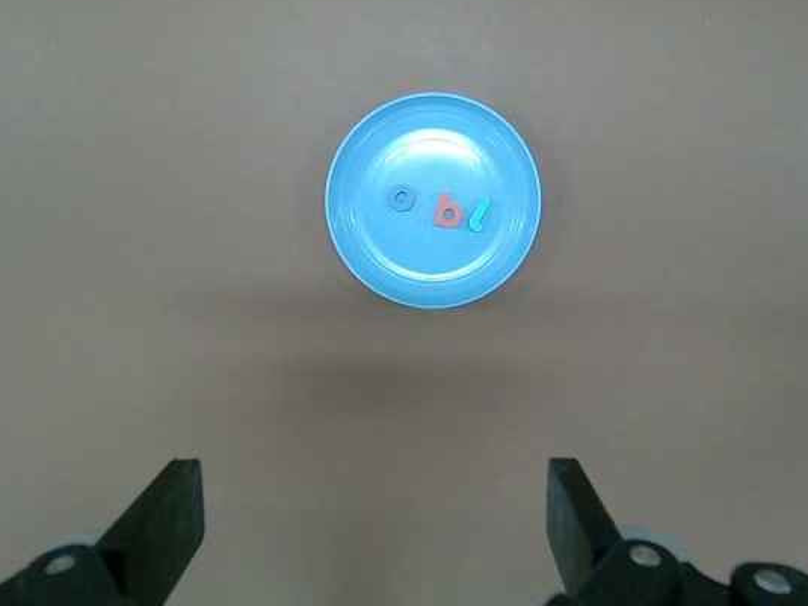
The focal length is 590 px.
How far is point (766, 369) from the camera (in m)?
0.583
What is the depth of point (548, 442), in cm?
59.0
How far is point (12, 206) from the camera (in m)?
0.555
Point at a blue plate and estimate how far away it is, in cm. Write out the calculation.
Location: (434, 182)
Endpoints: (325, 200), (539, 200)
Size in pixels = 539 - 325 = 214 px
True size ≈ 19.6 cm
Depth = focal length * true size / size in pixels = 590 * 19.6 / 214 = 54.0 cm
